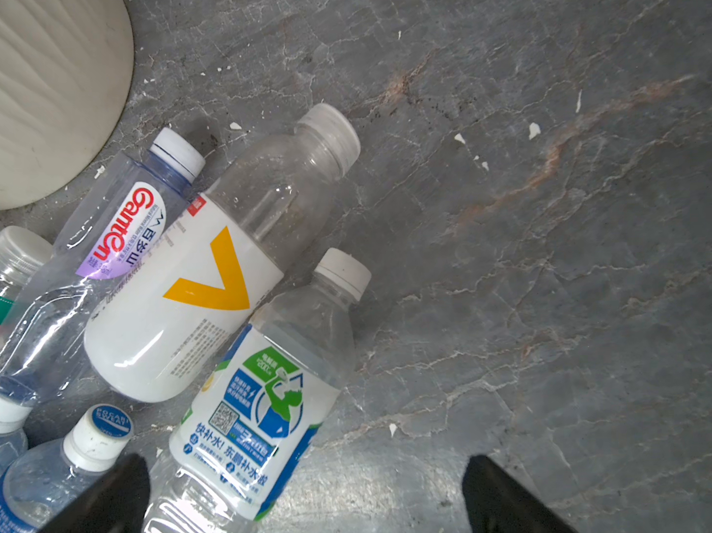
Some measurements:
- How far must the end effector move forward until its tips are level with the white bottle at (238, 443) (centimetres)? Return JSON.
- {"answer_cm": 4.8}
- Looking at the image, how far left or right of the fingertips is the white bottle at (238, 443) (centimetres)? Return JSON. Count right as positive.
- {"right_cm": -3.2}
